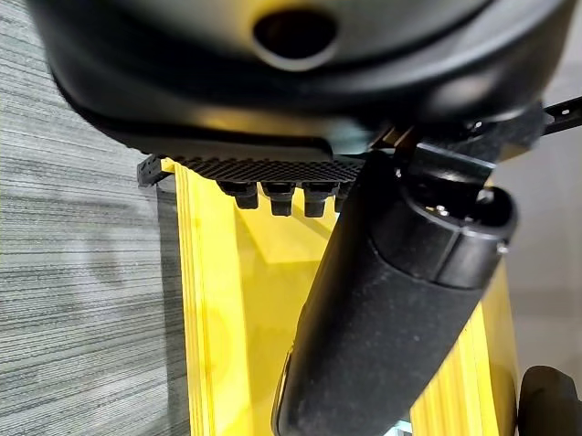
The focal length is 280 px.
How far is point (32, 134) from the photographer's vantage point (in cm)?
51.1

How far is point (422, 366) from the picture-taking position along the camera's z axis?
0.07 meters

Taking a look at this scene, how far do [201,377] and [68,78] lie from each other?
0.47 metres

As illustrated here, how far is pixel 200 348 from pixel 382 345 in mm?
431

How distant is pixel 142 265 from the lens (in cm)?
60.8

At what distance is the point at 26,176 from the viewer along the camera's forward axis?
1.630 feet

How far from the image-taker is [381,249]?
60mm

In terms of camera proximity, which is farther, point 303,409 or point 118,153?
point 118,153

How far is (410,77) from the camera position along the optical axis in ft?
0.15

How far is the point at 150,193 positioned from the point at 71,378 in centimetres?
37.9

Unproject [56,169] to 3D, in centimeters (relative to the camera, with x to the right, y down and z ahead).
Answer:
(-42.6, -8.7, 52.8)

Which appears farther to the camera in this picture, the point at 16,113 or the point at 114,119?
the point at 16,113

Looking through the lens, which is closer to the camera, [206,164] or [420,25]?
[420,25]

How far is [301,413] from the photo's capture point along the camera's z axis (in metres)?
0.08

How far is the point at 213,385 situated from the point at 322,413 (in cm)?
44.0

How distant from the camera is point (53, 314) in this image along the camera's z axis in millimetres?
498

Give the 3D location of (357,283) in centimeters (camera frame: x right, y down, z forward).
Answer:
(1.6, 1.6, 6.4)

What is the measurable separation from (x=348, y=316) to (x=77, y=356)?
2.110 ft

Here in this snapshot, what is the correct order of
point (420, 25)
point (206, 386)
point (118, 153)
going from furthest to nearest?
point (118, 153), point (206, 386), point (420, 25)

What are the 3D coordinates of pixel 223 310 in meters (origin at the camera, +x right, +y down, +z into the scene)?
(-0.117, 0.161, 0.480)

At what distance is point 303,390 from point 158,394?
677 millimetres

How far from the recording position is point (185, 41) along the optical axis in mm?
42

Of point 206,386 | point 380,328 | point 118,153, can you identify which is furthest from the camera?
point 118,153
